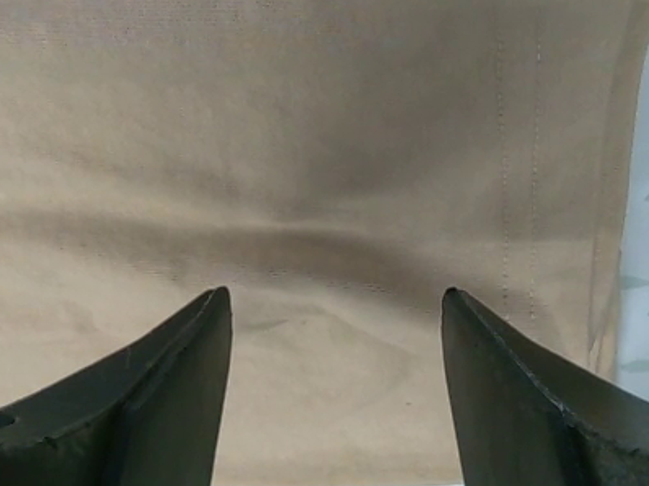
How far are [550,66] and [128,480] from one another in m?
0.113

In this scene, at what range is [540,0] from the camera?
4.93 inches

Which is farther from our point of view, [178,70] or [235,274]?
[235,274]

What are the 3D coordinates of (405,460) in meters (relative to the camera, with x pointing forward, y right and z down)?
(0.249, 0.031, 0.084)

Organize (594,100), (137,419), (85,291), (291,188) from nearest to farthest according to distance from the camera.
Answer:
(137,419), (594,100), (291,188), (85,291)

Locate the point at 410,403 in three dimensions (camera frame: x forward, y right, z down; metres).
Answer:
(0.224, 0.030, 0.056)

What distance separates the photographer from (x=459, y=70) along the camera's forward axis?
137 millimetres

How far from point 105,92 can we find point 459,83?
7.9 centimetres

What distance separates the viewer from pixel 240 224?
0.172 metres

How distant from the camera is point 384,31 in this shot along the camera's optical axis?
13.2 cm

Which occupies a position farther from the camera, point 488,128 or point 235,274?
point 235,274

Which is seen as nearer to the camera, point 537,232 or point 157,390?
point 157,390

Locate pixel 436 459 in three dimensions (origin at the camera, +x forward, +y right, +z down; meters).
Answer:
(0.245, 0.043, 0.082)

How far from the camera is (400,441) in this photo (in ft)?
0.791

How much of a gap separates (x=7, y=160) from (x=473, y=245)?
12.1 cm

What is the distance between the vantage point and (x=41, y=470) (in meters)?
0.056

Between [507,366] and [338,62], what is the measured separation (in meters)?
0.075

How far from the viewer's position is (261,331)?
0.642 ft

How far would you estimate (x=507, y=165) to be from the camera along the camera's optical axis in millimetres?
153

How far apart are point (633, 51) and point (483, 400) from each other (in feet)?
0.262

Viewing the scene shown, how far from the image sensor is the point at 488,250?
169 millimetres

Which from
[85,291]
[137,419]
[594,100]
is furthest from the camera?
[85,291]

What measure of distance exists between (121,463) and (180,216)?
0.102 m
